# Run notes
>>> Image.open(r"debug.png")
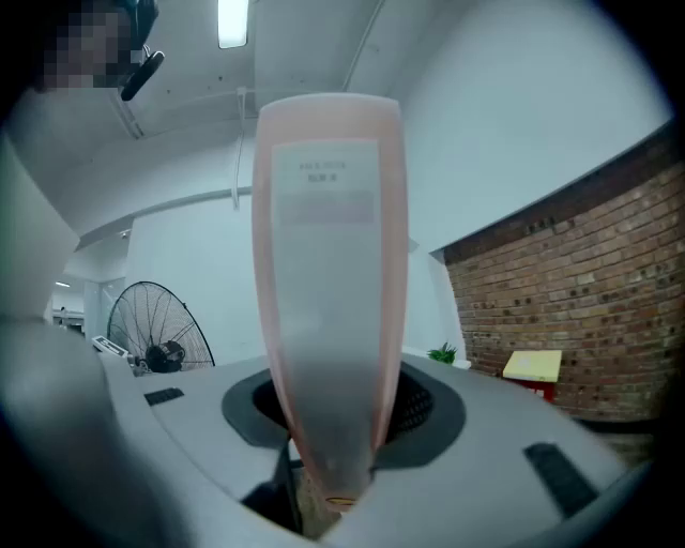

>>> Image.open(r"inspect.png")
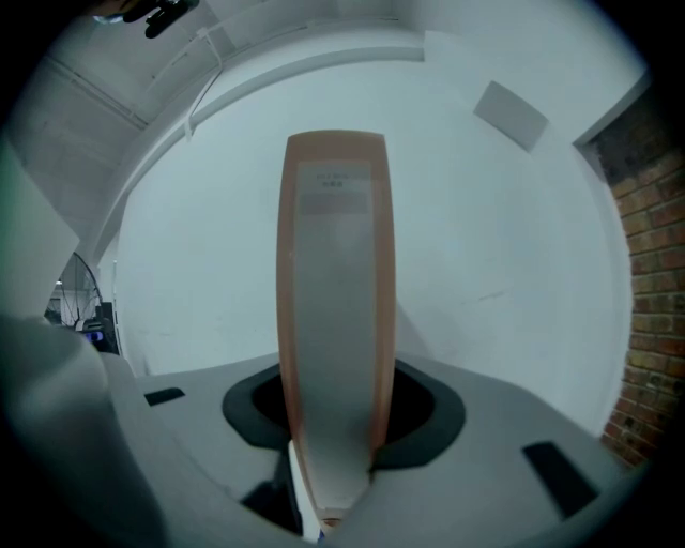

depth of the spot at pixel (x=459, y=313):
28.2 cm
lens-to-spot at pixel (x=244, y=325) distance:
34.6 cm
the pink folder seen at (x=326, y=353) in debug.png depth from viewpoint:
5.7 cm
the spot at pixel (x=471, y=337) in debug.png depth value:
103.5 cm
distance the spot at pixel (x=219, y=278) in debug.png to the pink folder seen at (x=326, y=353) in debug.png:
114.0 cm
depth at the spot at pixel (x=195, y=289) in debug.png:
81.8 cm
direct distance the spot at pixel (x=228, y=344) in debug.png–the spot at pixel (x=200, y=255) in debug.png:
61.1 cm
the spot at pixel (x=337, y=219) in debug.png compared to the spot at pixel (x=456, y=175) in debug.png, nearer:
The spot at pixel (x=337, y=219) in debug.png
